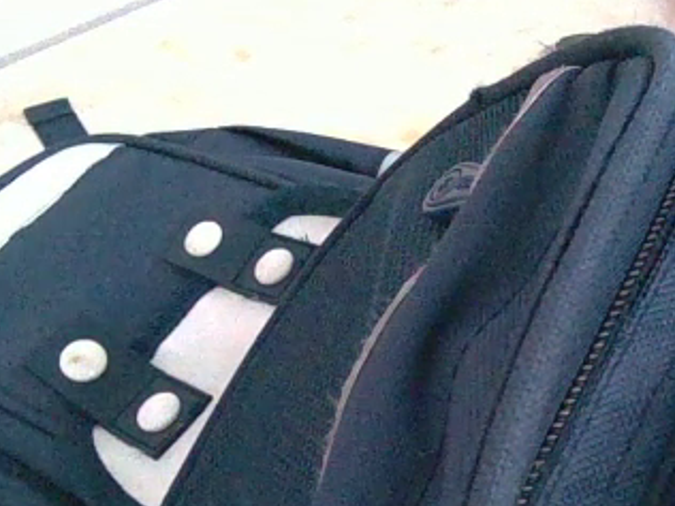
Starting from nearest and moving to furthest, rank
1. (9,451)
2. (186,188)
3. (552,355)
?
1. (552,355)
2. (9,451)
3. (186,188)

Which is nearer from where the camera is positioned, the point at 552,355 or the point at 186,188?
the point at 552,355

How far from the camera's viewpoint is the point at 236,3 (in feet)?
1.942

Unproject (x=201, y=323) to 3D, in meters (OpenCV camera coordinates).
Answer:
(-0.048, 0.026, 0.312)

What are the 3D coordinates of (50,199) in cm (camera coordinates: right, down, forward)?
(-11.4, -2.0, 35.9)

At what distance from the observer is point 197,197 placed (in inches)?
13.94

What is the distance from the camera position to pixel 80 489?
269 millimetres

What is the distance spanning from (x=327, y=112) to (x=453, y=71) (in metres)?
0.087

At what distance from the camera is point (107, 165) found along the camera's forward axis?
37.0 centimetres

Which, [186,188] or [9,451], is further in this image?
[186,188]

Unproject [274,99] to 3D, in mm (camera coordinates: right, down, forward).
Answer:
(-35, -90, 523)

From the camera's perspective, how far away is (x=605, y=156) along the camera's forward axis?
0.103 metres

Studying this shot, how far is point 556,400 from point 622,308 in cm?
1.4

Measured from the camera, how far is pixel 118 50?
55.7cm

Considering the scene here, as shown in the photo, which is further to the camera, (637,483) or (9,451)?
(9,451)

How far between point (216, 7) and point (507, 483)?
0.546 metres

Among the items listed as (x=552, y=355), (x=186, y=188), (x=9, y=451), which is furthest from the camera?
(x=186, y=188)

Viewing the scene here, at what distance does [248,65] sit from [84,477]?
332 millimetres

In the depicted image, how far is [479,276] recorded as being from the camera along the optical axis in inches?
4.62

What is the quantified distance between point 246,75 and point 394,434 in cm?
44.6

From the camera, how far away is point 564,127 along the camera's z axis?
0.121 m

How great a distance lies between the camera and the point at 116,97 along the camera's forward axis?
0.527 metres
